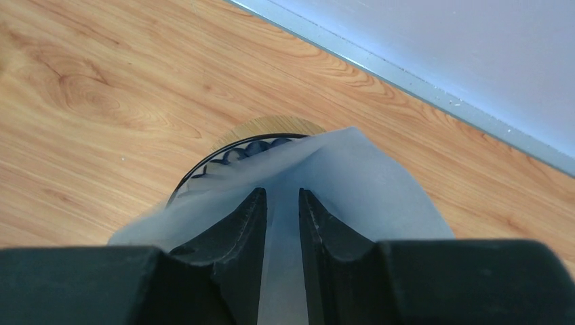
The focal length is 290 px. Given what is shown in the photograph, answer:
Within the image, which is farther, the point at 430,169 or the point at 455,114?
the point at 455,114

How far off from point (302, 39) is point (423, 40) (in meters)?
0.13

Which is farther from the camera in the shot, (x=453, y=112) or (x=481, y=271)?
(x=453, y=112)

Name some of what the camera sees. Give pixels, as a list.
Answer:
- dark ribbed glass dripper (231,152)
- white coffee filter (367,183)

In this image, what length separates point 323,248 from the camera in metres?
0.07

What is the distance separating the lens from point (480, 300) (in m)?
0.03

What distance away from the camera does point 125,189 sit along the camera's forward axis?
0.29 metres

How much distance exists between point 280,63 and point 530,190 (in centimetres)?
34.8

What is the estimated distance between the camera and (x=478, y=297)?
3.0 centimetres

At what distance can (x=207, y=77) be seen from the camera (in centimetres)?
31.2

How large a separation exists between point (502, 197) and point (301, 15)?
1.082 feet

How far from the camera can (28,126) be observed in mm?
283

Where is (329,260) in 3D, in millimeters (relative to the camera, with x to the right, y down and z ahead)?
(9, 21, 62)

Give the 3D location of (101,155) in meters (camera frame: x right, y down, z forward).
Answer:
(-0.185, -0.005, 0.291)

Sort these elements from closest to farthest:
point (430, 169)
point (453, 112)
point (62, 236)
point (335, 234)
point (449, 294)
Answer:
point (449, 294) < point (335, 234) < point (62, 236) < point (430, 169) < point (453, 112)

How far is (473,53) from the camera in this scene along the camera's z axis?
0.942 feet

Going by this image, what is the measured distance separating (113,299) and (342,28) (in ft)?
1.18

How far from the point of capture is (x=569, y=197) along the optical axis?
370 millimetres
